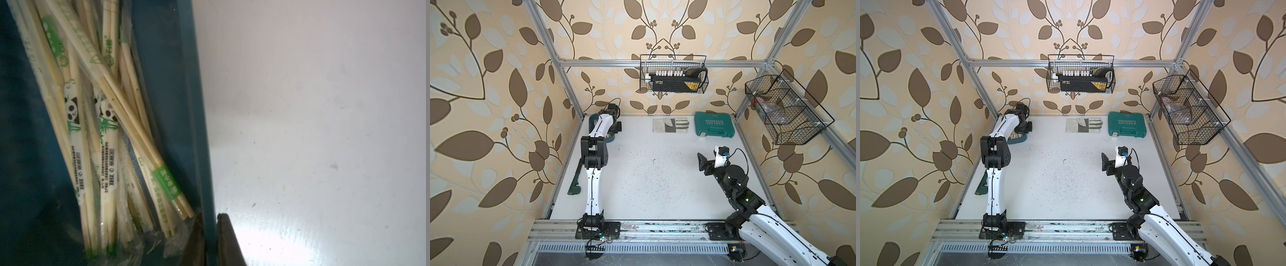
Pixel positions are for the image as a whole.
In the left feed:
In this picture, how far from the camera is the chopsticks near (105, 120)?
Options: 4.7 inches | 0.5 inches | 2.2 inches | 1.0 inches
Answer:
4.7 inches
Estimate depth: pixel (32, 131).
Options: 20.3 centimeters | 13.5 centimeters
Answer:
13.5 centimeters
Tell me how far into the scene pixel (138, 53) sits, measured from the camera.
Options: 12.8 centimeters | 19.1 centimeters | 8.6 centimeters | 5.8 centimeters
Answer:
12.8 centimeters
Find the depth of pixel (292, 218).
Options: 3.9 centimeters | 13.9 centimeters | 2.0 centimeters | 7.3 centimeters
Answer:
13.9 centimeters
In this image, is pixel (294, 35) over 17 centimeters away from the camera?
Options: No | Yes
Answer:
No
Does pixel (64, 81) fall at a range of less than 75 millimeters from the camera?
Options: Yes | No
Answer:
No
